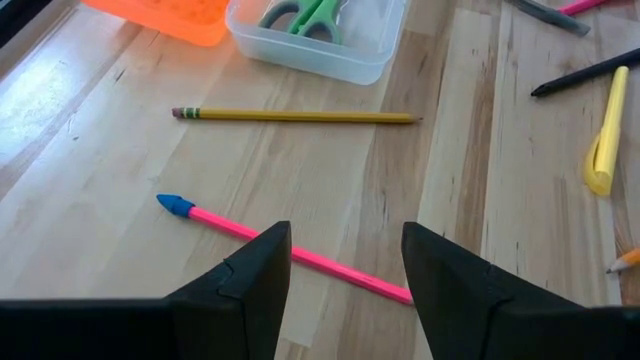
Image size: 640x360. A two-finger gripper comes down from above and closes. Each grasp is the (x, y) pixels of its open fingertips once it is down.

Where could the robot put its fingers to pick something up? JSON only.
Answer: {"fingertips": [[192, 239], [217, 197]]}

